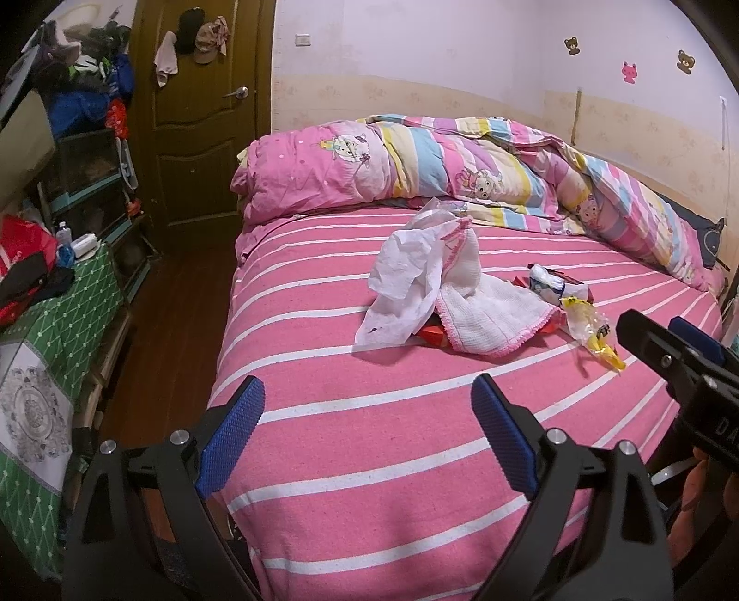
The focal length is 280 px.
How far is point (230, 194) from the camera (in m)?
1.443
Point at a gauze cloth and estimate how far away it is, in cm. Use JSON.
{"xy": [427, 266], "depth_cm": 27.7}
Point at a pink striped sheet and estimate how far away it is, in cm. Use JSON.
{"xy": [368, 485], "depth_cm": 17.8}
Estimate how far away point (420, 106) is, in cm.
147.2
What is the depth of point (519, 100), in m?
1.530
